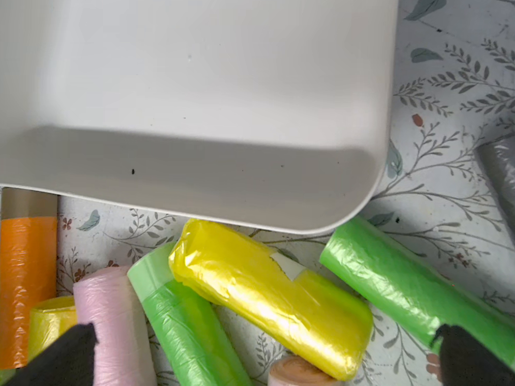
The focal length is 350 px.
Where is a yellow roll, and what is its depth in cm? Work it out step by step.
Position in the image: (245, 277)
Opposite edges: (181, 236), (365, 350)
Span in pixels = √((365 - 181)² + (350 - 236)²) = 216 px
True span ≈ 14.2 cm
Distance = focal length × true span / span in pixels = 350 × 14.2 / 216 = 23.0 cm
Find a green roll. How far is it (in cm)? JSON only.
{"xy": [366, 258], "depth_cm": 22.8}
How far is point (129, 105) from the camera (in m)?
0.34
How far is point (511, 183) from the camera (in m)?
0.21
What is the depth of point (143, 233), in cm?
32.2
